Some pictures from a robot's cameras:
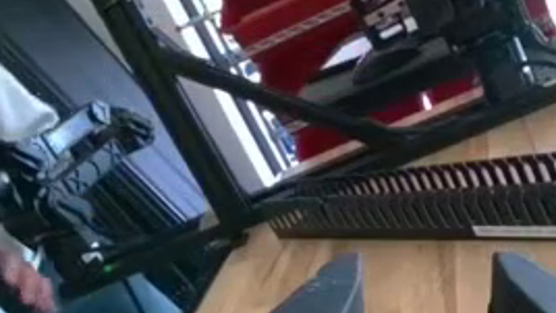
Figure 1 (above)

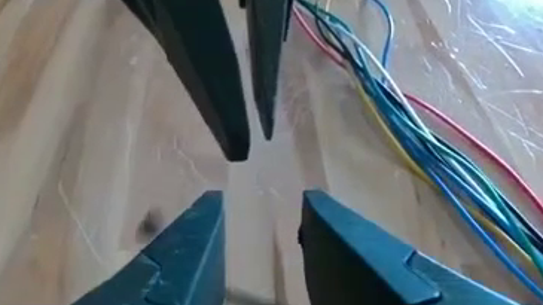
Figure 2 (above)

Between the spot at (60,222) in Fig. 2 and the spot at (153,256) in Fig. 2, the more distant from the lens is the spot at (60,222) in Fig. 2.
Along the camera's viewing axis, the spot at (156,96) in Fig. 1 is 79.0cm out.
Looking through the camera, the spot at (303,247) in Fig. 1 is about 69.0cm away.
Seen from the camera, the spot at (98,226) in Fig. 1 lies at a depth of 93.7cm.
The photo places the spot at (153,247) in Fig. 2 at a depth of 7.4cm.
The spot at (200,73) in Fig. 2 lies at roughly 9.1cm from the camera.
